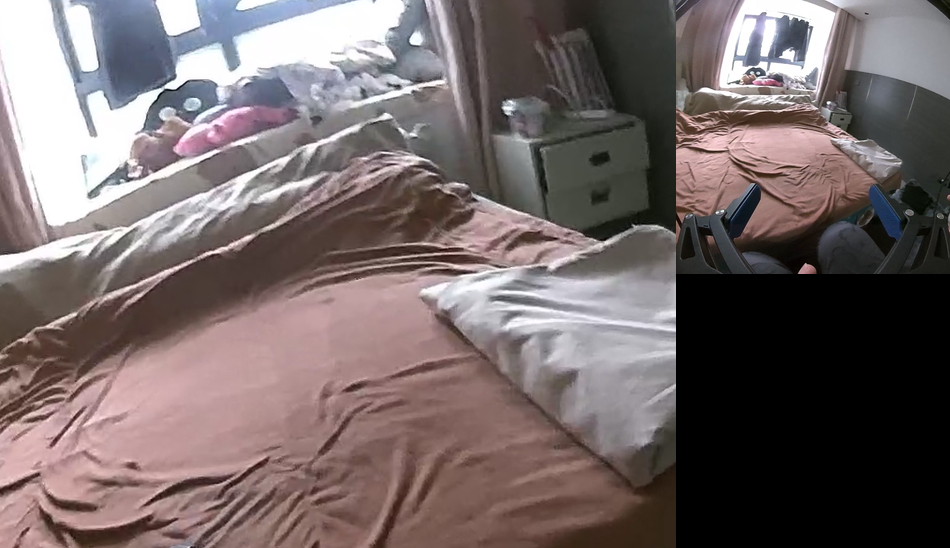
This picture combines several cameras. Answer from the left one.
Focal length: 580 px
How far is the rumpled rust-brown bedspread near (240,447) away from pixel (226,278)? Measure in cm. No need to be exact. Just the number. 55
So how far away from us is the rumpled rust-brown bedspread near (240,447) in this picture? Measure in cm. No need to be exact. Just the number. 67
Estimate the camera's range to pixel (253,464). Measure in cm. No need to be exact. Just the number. 62
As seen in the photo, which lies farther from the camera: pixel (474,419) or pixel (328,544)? pixel (474,419)
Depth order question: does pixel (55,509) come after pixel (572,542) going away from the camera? Yes
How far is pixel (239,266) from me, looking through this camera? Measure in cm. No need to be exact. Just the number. 117
